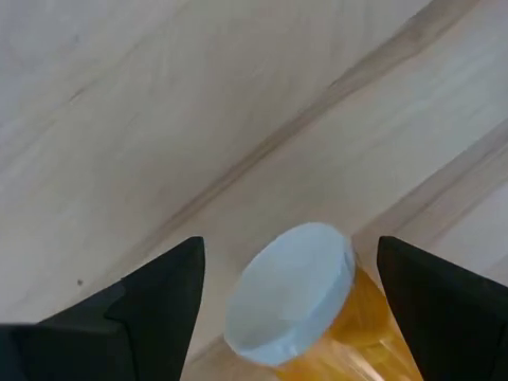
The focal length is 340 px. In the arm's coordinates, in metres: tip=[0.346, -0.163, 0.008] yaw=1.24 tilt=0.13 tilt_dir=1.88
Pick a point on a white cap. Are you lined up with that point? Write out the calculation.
White cap: at (290, 294)
Where the gripper would land: (293, 253)
Error right in the image ~ -0.003 m
Error up in the image ~ -0.007 m
Image right, in the arm's axes = (cos(yaw), sin(yaw)) = (cos(1.24), sin(1.24)) = (0.325, 0.946)
Image up, in the arm's axes = (-sin(yaw), cos(yaw)) = (-0.946, 0.325)
Move = error right * image right + error up * image up = -0.003 * (0.325, 0.946) + (-0.007) * (-0.946, 0.325) = (0.006, -0.005) m
New position = tip + move = (0.346, -0.163) + (0.006, -0.005) = (0.352, -0.168) m
Length of the move = sqrt(0.006**2 + (-0.005)**2) = 0.008 m
Lined up (within 0.02 m)? 0.008 < 0.02, so yes
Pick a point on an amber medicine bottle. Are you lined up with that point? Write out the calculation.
Amber medicine bottle: at (360, 333)
Where the gripper would land: (293, 253)
Error right in the image ~ 0.019 m
Error up in the image ~ -0.022 m
Image right, in the arm's axes = (cos(yaw), sin(yaw)) = (cos(1.24), sin(1.24)) = (0.325, 0.946)
Image up, in the arm's axes = (-sin(yaw), cos(yaw)) = (-0.946, 0.325)
Move = error right * image right + error up * image up = 0.019 * (0.325, 0.946) + (-0.022) * (-0.946, 0.325) = (0.027, 0.011) m
New position = tip + move = (0.346, -0.163) + (0.027, 0.011) = (0.373, -0.152) m
Length of the move = sqrt(0.027**2 + 0.011**2) = 0.029 m
Lined up (within 0.02 m)? 0.029 >= 0.02, so no
